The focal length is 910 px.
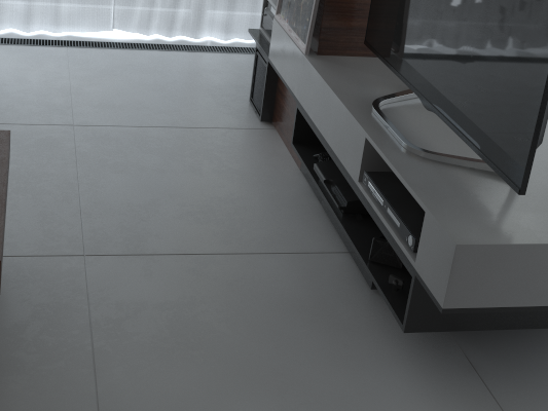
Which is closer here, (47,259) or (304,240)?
(47,259)

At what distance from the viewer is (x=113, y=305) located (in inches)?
109

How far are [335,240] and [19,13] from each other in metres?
2.53

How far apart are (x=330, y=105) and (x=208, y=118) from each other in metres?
1.05

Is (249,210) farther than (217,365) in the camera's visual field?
Yes

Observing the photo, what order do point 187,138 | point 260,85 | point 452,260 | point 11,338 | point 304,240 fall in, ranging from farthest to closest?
point 260,85
point 187,138
point 304,240
point 11,338
point 452,260

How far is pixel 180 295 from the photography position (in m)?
2.86

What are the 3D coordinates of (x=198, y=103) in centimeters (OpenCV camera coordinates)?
(-36, -48, 428)

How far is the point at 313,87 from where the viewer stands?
11.2 ft

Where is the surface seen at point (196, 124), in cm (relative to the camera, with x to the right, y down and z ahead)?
(-34, -36, 405)

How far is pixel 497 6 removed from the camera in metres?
2.48

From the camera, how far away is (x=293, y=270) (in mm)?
3068

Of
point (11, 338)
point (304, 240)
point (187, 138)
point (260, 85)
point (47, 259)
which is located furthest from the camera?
point (260, 85)

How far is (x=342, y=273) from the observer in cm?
309

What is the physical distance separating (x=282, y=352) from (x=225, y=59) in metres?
2.56

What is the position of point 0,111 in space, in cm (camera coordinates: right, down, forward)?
(-120, -41, 391)

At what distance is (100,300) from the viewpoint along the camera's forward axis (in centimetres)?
278

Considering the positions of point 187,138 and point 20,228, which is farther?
point 187,138

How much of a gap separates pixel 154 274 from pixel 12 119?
4.31 ft

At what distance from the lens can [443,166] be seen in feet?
8.92

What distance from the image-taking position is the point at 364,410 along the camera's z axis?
250 centimetres

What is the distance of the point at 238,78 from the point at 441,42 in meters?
1.97

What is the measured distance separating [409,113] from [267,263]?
0.69 meters
